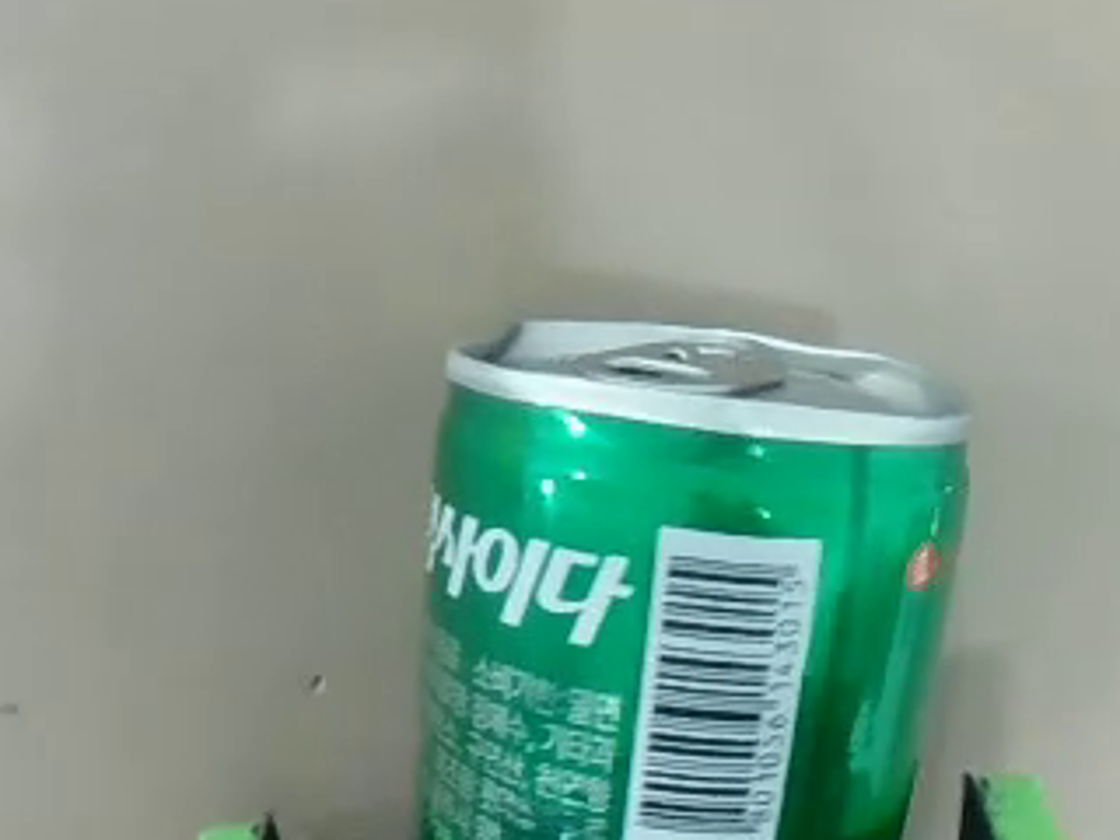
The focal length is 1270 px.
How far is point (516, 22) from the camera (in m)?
0.133
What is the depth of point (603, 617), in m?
0.106
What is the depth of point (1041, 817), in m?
0.136
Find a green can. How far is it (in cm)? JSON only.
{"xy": [694, 530], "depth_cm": 10.4}
